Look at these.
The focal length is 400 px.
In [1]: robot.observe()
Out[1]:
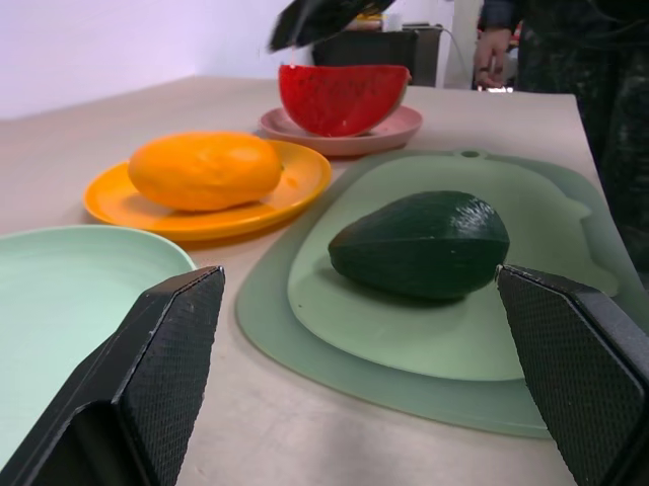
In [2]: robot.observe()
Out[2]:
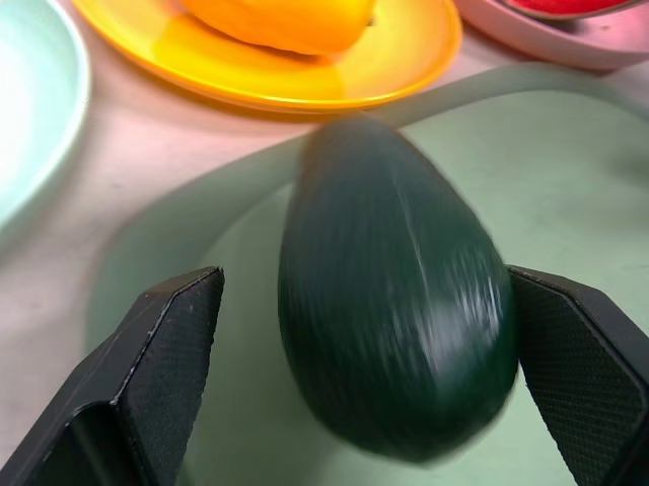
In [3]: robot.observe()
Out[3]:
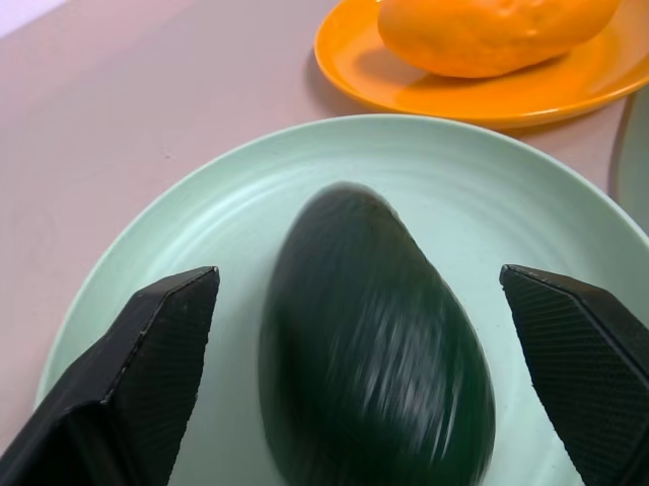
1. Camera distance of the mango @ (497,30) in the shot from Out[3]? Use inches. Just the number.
7.4
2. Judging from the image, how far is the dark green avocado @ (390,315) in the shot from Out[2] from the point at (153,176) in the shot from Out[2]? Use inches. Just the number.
4.6
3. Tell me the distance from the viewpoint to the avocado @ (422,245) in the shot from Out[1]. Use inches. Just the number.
7.4
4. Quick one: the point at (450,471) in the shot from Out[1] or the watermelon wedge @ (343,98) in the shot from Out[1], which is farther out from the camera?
watermelon wedge @ (343,98) in the shot from Out[1]
